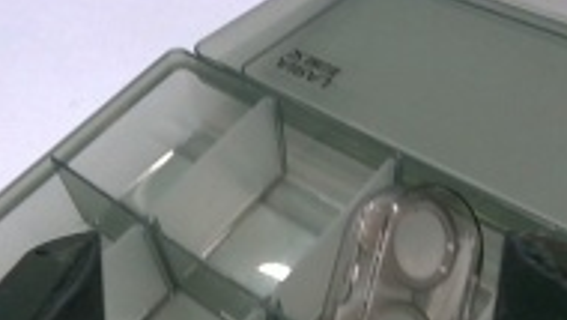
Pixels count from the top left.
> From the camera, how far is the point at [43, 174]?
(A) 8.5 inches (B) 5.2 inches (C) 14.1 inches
A
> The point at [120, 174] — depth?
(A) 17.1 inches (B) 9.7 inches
B
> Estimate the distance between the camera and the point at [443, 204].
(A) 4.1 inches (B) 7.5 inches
B
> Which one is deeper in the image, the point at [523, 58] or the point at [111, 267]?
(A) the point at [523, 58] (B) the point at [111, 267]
A
